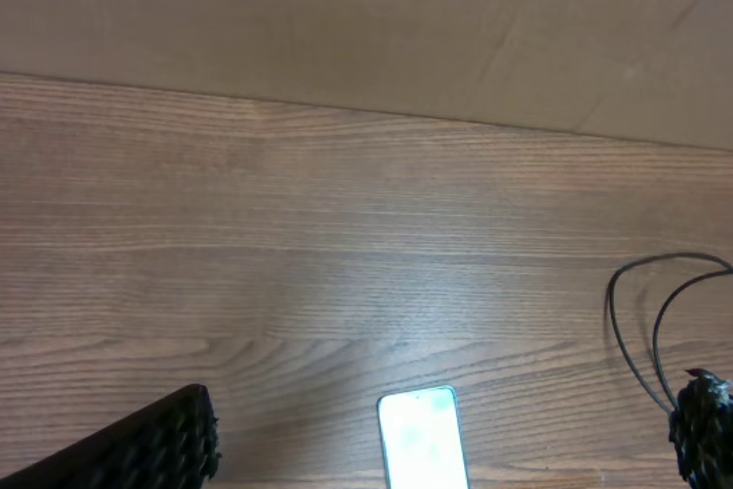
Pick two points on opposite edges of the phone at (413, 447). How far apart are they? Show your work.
Physical size ≈ 7.3 cm
Endpoints: (384, 452), (460, 441)
Size in the image = √((460 - 384)² + (452 - 441)²) = 77 px
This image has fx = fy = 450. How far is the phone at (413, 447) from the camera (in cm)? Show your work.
Depth = focal length × physical size / size in the image = 450 × 7.3 / 77 = 42.7 cm
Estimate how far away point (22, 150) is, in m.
0.422
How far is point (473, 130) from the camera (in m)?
0.535
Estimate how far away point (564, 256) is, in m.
0.519
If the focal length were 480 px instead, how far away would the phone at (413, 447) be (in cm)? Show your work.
Depth = focal length × physical size / size in the image = 480 × 7.3 / 77 = 45.5 cm
